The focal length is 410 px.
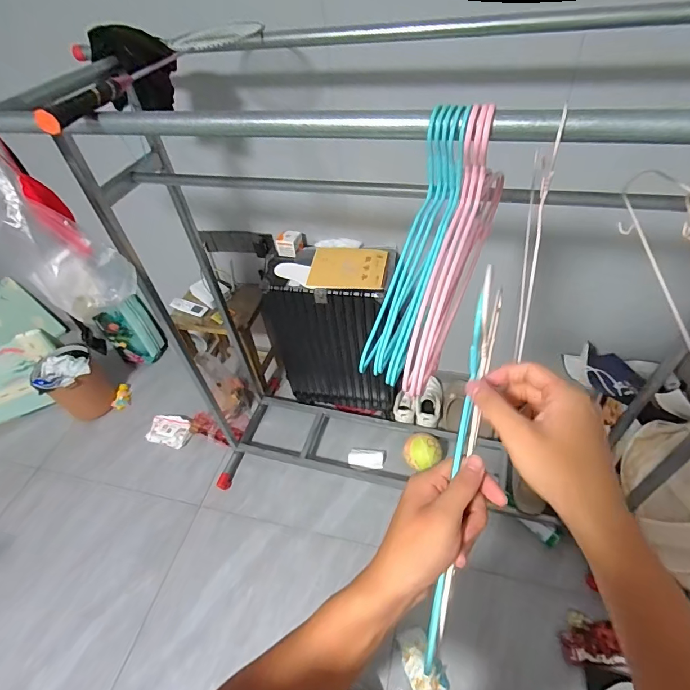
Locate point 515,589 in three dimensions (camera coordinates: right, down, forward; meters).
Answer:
(0.539, 0.771, 1.308)

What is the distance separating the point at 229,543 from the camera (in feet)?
5.027

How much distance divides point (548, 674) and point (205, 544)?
118.2cm

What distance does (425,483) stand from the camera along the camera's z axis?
367 mm

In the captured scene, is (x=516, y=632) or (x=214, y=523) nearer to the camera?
(x=516, y=632)

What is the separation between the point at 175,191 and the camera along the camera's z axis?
118.8 cm

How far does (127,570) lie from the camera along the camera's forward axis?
5.038ft

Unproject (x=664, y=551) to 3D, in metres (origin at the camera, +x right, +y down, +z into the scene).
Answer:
(0.844, 0.544, 1.093)

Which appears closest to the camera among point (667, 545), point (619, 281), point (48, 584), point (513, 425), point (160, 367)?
point (513, 425)

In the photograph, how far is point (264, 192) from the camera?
59.77 inches

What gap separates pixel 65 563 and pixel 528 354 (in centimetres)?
188.2

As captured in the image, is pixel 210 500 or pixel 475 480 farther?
pixel 210 500

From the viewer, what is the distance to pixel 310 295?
140.3 cm

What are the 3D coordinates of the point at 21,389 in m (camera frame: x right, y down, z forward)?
(-1.602, 0.222, 2.054)

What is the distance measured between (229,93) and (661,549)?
1758 millimetres

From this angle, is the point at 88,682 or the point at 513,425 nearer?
the point at 513,425

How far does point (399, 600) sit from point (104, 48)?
1204 millimetres

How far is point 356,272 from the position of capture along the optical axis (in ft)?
4.571

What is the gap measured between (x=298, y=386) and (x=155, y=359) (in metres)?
0.908

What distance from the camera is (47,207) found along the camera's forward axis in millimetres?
827

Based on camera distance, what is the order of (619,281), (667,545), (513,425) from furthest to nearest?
(619,281)
(667,545)
(513,425)

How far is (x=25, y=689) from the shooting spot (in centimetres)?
132.0

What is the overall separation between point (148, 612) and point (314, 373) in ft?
3.383
